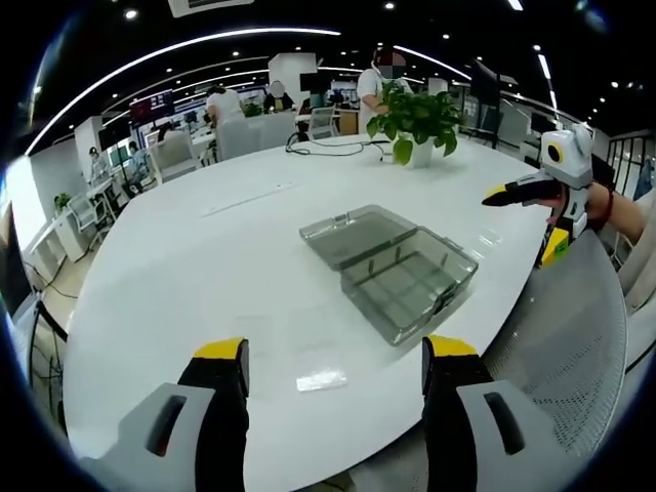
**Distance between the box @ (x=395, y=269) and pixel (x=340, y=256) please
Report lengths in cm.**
I'd say 9 cm.

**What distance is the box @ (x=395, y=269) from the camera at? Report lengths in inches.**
Around 12 in.

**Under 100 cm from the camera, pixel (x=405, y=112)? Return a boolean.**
true

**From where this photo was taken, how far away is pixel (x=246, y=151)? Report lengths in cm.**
Pixel (x=246, y=151) sits about 102 cm away.

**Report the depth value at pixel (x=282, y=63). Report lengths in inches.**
Around 152 in.

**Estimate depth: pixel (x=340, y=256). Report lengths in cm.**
Approximately 30 cm.

